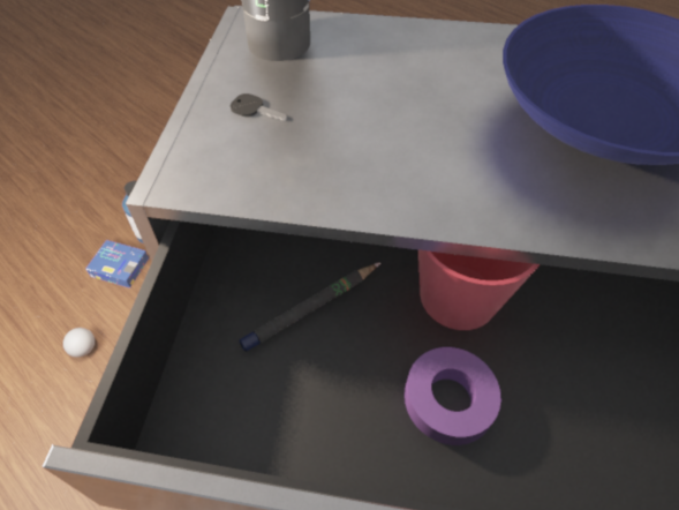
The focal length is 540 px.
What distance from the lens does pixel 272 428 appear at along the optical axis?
39.6 centimetres

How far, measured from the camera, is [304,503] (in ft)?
0.926

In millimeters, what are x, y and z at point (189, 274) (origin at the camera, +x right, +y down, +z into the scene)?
(-127, 16, 449)

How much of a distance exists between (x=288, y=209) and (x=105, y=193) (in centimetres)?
89.6

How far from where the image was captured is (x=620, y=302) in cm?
46.3

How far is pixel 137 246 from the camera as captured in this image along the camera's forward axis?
105.2 cm

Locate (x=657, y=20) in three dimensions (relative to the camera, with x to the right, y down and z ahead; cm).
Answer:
(26.5, -19.6, 44.9)

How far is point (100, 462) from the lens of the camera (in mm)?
291

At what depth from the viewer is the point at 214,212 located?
0.375m

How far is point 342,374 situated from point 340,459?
6.2 cm

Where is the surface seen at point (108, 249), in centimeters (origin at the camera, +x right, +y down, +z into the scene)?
(-44.3, -1.0, 101.3)

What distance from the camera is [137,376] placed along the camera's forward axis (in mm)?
373

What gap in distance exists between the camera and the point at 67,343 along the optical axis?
2.892 feet

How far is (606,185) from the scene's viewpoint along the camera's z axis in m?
0.395

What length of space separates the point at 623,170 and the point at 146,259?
33.71 inches

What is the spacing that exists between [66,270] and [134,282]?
0.141 meters
